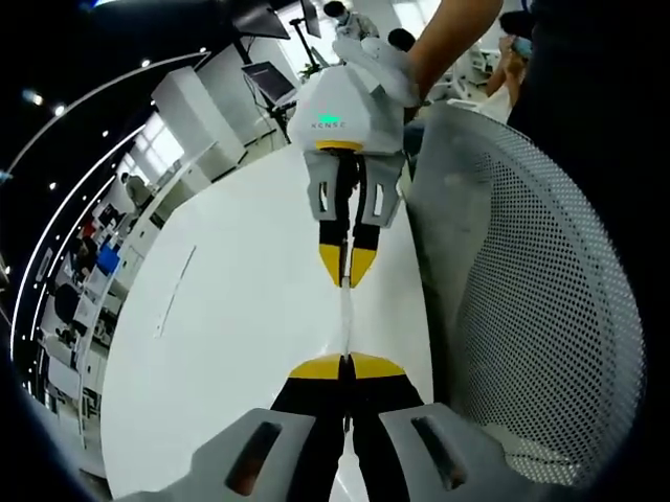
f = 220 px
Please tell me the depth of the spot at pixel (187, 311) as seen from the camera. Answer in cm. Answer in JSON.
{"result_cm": 39.4}
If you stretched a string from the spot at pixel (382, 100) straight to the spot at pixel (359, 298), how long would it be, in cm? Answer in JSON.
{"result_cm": 22.1}
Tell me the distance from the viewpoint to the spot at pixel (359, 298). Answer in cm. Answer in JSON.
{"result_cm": 27.2}
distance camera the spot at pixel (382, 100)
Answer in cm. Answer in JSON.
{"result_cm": 10.3}
